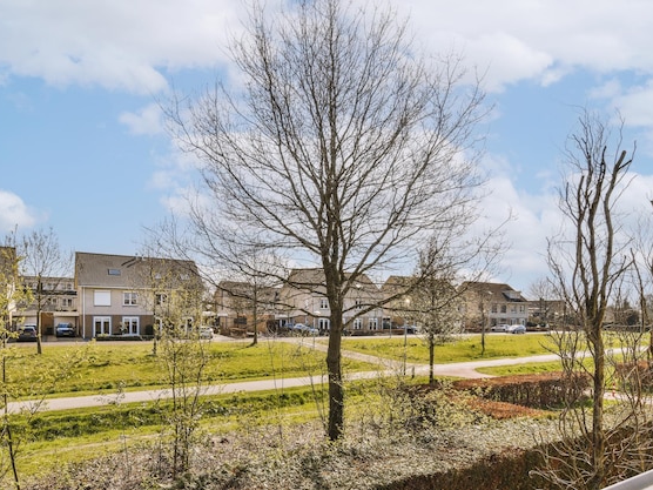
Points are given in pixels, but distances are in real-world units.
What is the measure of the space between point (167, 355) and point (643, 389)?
6302 mm

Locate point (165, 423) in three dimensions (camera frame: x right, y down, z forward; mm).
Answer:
(-2537, 2803, 8229)

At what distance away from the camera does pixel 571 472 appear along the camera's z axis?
19.0ft

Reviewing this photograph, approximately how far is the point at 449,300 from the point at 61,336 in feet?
121

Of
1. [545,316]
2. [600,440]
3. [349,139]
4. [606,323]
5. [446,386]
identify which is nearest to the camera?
[600,440]

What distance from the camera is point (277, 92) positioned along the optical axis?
7.30 metres

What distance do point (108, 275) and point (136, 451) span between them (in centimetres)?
3304

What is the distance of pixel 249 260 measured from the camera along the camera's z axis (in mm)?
7775

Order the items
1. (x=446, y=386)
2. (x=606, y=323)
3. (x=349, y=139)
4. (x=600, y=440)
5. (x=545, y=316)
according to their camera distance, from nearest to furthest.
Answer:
(x=600, y=440) < (x=606, y=323) < (x=545, y=316) < (x=349, y=139) < (x=446, y=386)

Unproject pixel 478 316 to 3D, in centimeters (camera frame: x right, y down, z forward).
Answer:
(1110, 524, 3888)

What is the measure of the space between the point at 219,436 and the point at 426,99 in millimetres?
6993

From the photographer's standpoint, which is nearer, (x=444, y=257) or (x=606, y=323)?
(x=606, y=323)

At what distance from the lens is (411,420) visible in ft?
29.0

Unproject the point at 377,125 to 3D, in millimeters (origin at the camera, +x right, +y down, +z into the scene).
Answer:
(723, -1701, 7516)

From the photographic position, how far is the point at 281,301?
27.1 ft

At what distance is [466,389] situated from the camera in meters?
12.4

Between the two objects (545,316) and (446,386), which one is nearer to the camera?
(545,316)

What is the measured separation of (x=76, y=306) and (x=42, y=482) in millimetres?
34747

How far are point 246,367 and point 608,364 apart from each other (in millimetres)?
16264

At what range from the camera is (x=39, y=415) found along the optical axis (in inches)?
443

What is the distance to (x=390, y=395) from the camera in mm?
8975

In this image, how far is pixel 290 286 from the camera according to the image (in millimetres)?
8036

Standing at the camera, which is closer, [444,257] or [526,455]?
[526,455]
